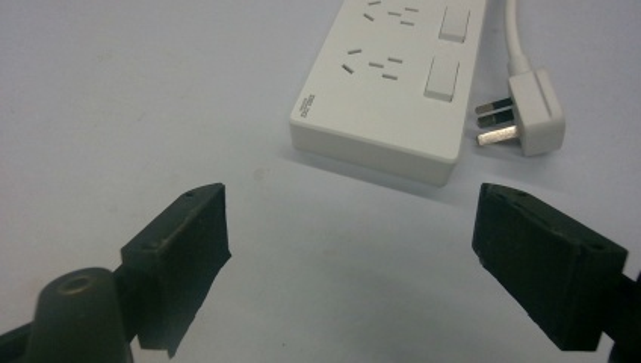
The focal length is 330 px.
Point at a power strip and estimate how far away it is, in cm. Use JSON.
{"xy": [380, 114], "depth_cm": 16.5}
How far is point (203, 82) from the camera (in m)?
0.21
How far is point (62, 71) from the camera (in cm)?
22.8
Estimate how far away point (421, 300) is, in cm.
14.6
